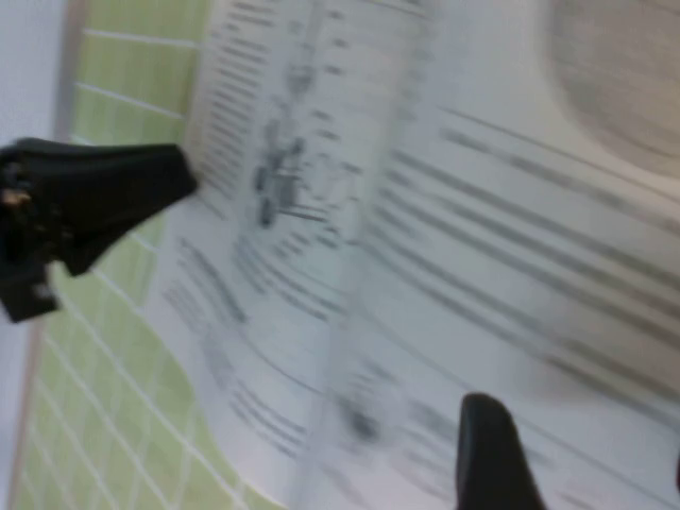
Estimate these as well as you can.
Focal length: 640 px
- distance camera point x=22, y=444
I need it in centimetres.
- roughly 54.7 centimetres
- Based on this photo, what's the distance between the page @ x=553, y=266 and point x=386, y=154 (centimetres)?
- roughly 6.6 centimetres
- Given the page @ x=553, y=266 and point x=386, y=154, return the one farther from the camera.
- point x=386, y=154
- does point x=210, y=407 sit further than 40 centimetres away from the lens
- no
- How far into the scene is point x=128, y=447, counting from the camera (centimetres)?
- roughly 39.1 centimetres
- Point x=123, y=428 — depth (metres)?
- roughly 0.399 metres
